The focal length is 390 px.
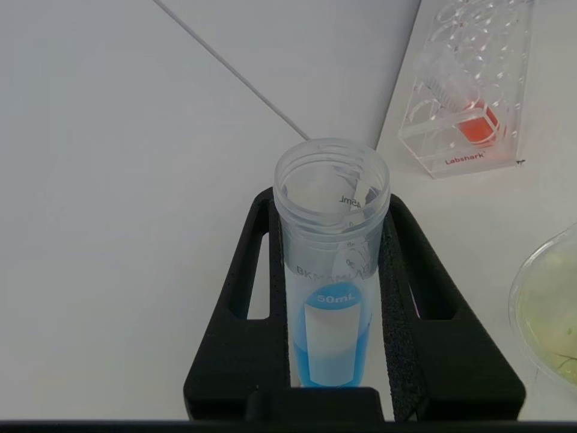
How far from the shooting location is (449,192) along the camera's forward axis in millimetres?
389

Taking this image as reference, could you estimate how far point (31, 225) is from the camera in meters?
0.263

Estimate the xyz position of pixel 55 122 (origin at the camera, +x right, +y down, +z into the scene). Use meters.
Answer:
(-0.168, -0.068, 0.280)

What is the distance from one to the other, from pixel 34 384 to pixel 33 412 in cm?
1.8

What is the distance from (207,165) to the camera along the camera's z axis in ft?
1.159

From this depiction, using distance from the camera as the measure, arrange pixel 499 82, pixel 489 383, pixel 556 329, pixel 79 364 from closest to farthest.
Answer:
1. pixel 489 383
2. pixel 556 329
3. pixel 79 364
4. pixel 499 82

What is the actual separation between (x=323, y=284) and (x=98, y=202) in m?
0.234

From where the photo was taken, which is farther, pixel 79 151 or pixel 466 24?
pixel 466 24

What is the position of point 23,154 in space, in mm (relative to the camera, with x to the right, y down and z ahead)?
(-182, -43, 266)

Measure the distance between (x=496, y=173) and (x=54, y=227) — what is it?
1.226 feet

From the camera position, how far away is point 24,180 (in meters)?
0.264

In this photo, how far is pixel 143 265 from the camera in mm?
309

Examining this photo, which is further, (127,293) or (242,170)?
(242,170)

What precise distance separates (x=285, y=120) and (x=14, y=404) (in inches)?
12.99

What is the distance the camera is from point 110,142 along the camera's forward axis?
0.989 feet

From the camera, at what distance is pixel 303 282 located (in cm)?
12.0

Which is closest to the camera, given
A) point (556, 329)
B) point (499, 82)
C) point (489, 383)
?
point (489, 383)

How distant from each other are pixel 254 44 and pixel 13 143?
240 millimetres

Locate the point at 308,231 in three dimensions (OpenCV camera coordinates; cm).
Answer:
(0.5, 0.4, 10.7)

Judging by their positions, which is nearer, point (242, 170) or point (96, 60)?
point (96, 60)

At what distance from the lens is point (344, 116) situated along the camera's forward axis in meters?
0.482

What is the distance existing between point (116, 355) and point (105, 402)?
33mm

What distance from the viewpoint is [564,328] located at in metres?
0.245
